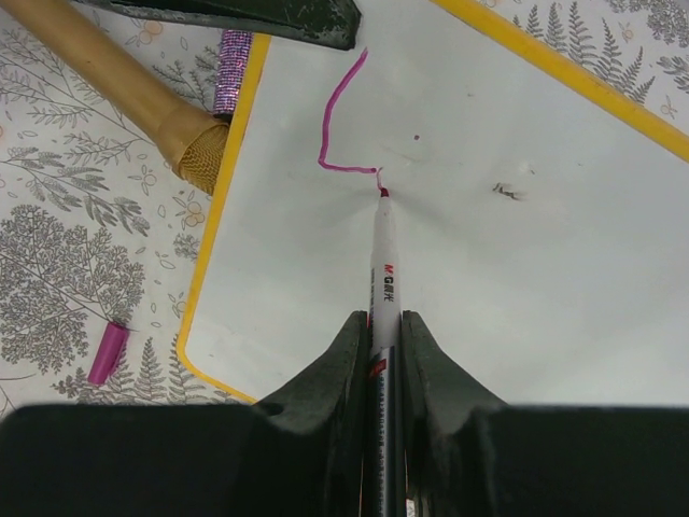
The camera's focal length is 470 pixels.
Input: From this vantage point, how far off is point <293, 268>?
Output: It's 0.229m away.
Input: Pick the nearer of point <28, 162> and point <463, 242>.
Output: That would be point <463, 242>.
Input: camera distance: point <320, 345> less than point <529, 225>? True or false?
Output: false
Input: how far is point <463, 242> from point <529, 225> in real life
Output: Just about 0.028m.
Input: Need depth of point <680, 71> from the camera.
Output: It's roughly 0.388m from the lens.
